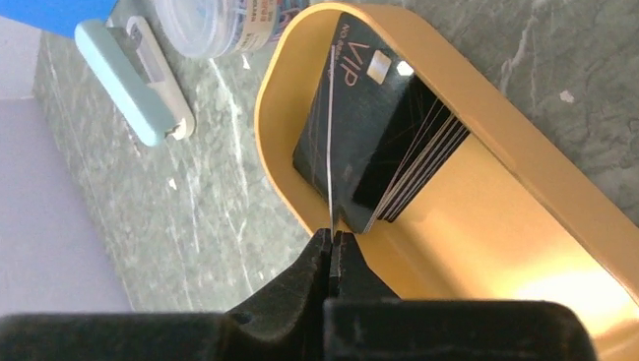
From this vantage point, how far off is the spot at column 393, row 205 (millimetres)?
206

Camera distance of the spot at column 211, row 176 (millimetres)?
359

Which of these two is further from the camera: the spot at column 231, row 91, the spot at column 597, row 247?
spot at column 231, row 91

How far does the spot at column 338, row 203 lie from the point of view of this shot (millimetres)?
205

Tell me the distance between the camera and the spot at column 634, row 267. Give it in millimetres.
120

